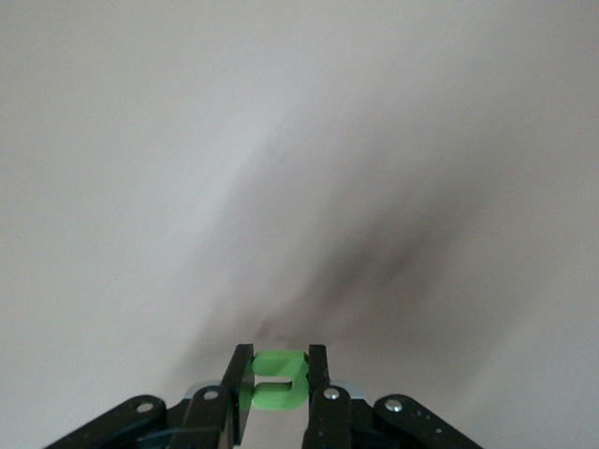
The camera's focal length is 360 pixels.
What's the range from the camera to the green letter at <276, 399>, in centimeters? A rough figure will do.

15 centimeters.

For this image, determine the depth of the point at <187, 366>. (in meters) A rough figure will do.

I'd say 0.19 meters.

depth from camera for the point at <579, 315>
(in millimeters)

About 195 millimeters from the camera.

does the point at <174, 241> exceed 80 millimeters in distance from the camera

yes

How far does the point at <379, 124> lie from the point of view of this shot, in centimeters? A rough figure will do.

It's roughly 18 centimeters from the lens.

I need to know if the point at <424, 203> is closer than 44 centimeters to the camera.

yes

